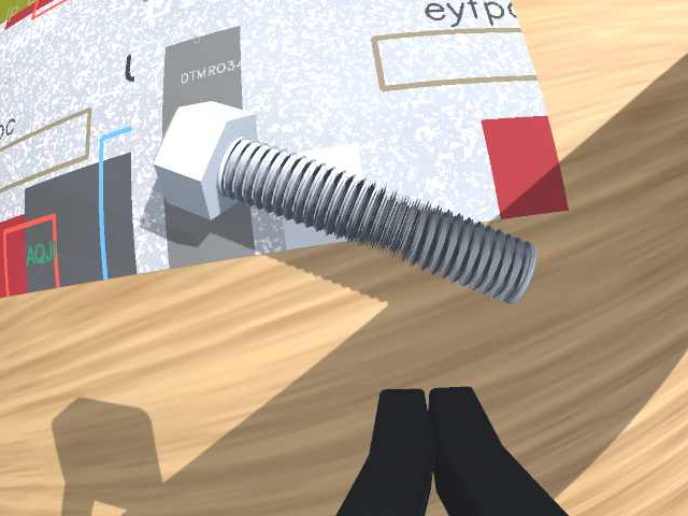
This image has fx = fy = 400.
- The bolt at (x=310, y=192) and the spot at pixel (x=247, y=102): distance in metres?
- 0.05 m.
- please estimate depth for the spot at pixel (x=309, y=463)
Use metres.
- 0.13 m.
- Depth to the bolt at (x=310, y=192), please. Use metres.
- 0.11 m.
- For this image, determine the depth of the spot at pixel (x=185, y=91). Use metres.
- 0.14 m.
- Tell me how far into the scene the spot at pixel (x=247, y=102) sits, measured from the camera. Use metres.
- 0.14 m.
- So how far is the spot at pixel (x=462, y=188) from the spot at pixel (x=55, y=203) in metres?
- 0.16 m.
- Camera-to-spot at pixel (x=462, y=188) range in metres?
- 0.13 m.
